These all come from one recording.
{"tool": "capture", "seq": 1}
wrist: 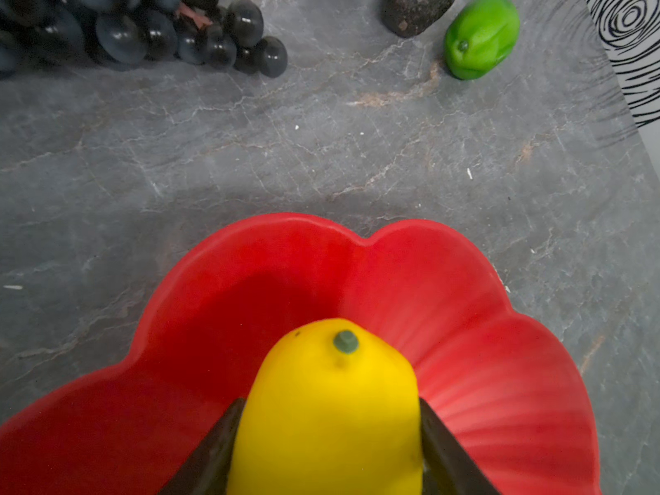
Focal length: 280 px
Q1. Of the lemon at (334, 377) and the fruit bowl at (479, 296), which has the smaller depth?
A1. the lemon

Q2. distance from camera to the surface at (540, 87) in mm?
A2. 300 mm

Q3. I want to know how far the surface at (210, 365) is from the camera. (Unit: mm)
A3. 109 mm

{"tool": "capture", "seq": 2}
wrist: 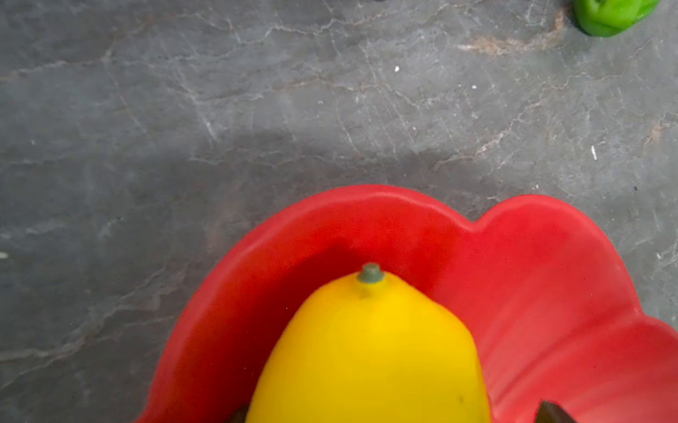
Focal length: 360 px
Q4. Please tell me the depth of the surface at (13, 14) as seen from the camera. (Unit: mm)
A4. 127 mm

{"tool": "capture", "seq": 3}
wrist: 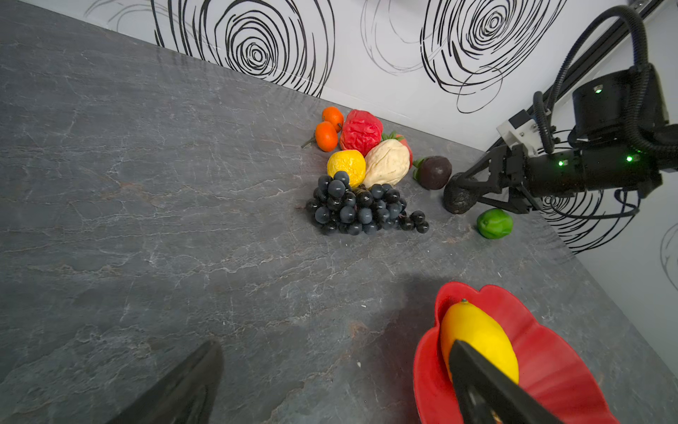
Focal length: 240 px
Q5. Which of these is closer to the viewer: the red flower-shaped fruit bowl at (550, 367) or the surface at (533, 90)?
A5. the red flower-shaped fruit bowl at (550, 367)

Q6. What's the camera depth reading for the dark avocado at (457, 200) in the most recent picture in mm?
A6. 423 mm

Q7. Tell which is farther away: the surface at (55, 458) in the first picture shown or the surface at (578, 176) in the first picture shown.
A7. the surface at (578, 176) in the first picture shown

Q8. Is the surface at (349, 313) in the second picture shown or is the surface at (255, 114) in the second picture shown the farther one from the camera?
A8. the surface at (255, 114) in the second picture shown

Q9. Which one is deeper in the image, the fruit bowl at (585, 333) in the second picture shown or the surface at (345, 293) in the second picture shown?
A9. the fruit bowl at (585, 333) in the second picture shown

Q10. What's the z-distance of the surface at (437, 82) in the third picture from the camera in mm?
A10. 587 mm

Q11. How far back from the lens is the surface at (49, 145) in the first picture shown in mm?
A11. 125 mm

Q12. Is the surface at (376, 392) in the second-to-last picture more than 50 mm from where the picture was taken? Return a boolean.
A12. true

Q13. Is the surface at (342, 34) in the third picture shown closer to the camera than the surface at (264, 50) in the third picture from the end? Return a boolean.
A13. false

